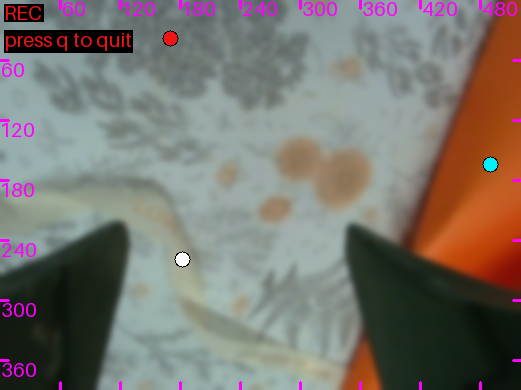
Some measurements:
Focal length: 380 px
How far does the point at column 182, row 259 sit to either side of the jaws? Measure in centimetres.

3.6 centimetres left.

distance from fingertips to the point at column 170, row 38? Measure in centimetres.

About 11.6 centimetres.

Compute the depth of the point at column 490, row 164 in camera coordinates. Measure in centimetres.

About 25.6 centimetres.

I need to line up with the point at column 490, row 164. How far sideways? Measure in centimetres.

17.6 centimetres right.

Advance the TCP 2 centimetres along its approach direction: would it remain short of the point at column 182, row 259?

Yep.

